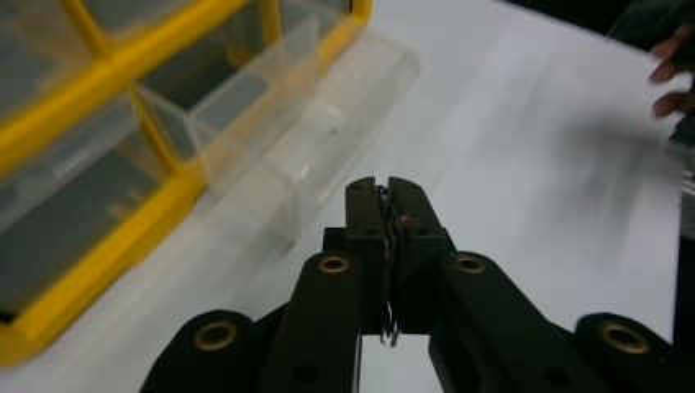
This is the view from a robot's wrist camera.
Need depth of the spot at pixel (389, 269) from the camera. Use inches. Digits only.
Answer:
3.2
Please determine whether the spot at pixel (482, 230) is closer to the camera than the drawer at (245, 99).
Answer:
nope
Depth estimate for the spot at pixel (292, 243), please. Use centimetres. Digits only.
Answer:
25.1
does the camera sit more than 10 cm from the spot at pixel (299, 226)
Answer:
yep
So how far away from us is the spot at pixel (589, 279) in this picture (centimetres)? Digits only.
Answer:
25.6
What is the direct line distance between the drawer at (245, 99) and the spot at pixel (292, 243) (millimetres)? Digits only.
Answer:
102
